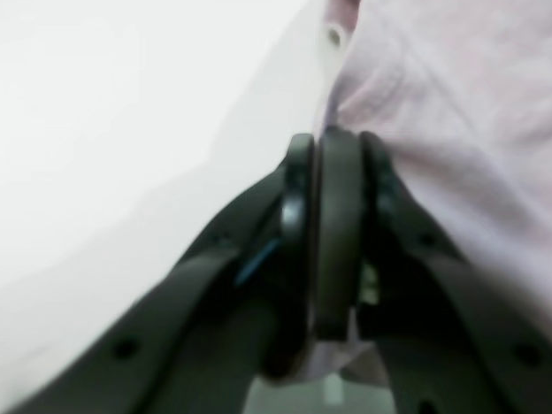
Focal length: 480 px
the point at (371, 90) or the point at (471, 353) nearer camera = the point at (471, 353)
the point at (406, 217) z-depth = 8.9 cm
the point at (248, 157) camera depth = 16.3 cm
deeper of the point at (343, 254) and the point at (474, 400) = the point at (343, 254)
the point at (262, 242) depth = 9.0 cm
